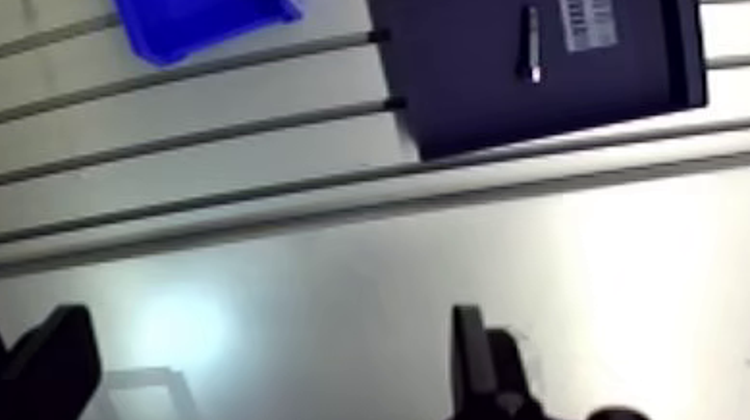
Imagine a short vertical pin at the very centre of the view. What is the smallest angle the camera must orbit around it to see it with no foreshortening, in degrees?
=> 68°
